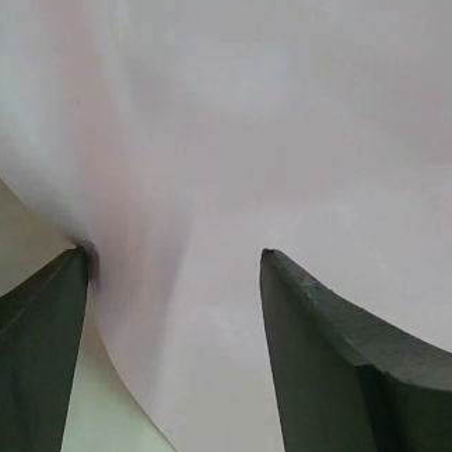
**Question:** Left or right: where is the paper at (217, 58) relative to the jaws?
**Answer:** right

**Question:** In the direction the gripper is pointing, how far off is the paper at (217, 58)?
**Answer:** 67 millimeters

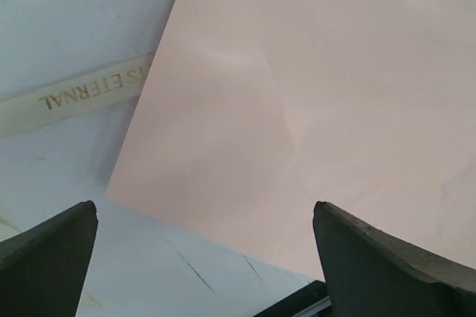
**Question:** Left or right: where is the paper at (337, 63) relative to the jaws?
**Answer:** right

**Question:** In the direction the gripper is pointing, how far off is the cream gold-lettered ribbon?
**Answer:** 119 millimeters

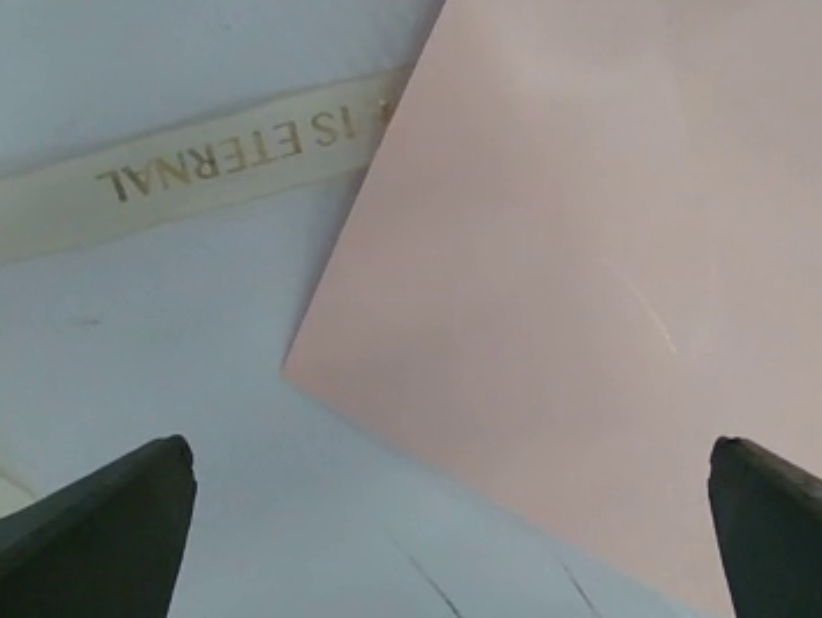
**Question:** Left or right: where is the cream gold-lettered ribbon relative to the jaws?
**Answer:** left

**Question:** In the direction the gripper is pointing, how far off is the cream gold-lettered ribbon?
**Answer:** 123 millimeters

